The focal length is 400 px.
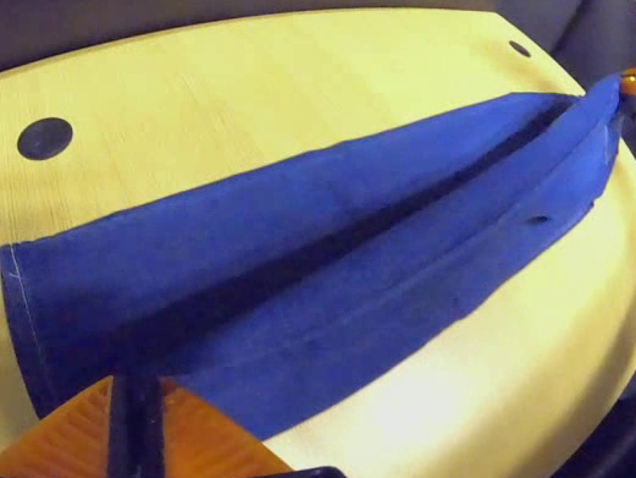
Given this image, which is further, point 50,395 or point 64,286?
point 64,286

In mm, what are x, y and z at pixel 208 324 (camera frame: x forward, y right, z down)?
(247, -69, 65)

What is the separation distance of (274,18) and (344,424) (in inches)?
19.14

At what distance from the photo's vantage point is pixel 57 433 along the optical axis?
80 mm

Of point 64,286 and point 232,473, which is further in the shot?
point 64,286

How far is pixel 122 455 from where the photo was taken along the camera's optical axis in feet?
0.258

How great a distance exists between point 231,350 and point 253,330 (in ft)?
0.069

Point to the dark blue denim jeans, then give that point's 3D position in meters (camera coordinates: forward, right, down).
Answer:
(320, 248), at (0.299, 0.002, 0.008)

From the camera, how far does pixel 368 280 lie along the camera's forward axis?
30.0cm

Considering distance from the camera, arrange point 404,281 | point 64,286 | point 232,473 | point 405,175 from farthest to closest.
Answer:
point 405,175, point 404,281, point 64,286, point 232,473

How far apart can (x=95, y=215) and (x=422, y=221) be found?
275 millimetres

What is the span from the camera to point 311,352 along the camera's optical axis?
0.260 m

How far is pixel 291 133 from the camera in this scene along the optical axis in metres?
0.347

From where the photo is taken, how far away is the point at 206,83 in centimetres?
34.7

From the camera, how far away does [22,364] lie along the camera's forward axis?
0.624 feet

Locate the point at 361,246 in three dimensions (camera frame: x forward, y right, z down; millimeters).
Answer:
(312, 36, 7)

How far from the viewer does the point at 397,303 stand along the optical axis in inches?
11.73

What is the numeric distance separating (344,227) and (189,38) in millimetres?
291
